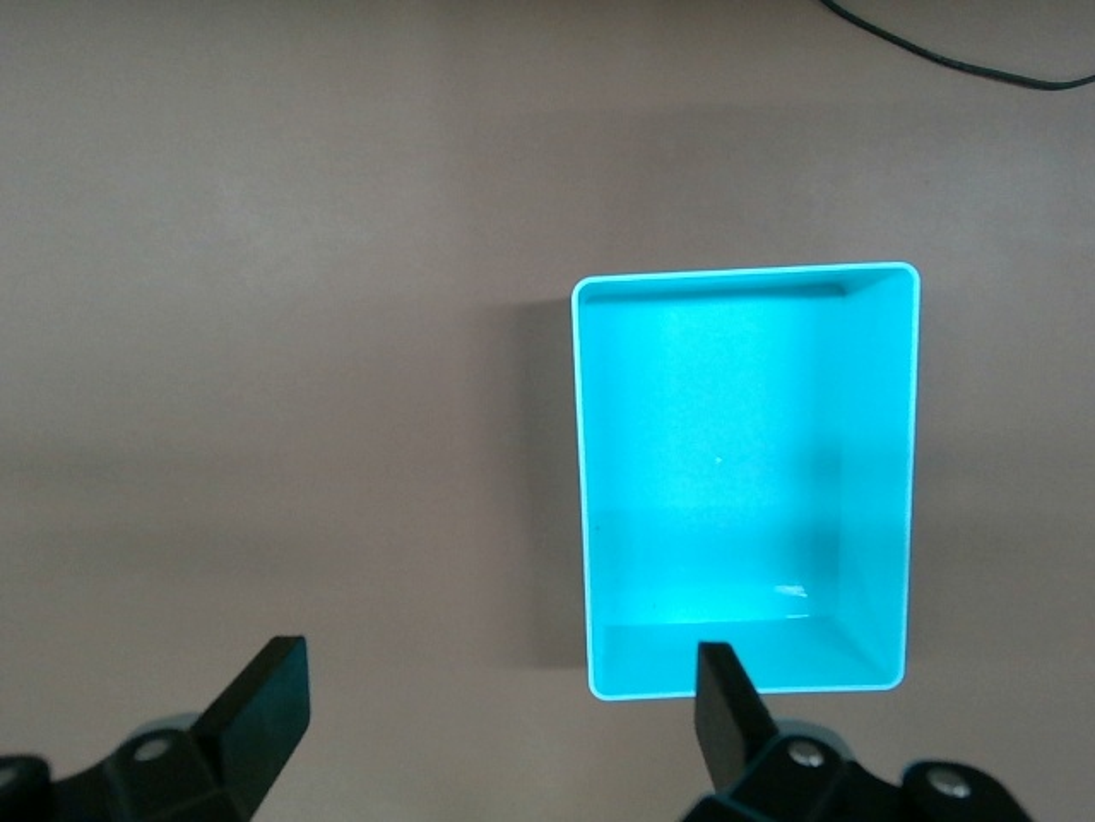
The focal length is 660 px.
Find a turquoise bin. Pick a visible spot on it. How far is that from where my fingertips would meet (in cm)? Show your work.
Where the fingertips would meet: pixel (508, 655), depth ≈ 16.4 cm
Turquoise bin: pixel (746, 398), depth ≈ 57.1 cm
Forward = object depth - fingertip depth = 57.1 - 16.4 = 40.7 cm
Right of the fingertips ≈ 17.9 cm
Down from the fingertips ≈ -7.3 cm
Distance = sqrt(forward^2 + right^2 + down^2) = sqrt(40.7^2 + 17.9^2 + (-7.3)^2) = 45.1 cm
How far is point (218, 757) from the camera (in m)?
0.11
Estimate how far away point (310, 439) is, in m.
0.58
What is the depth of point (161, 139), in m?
0.55
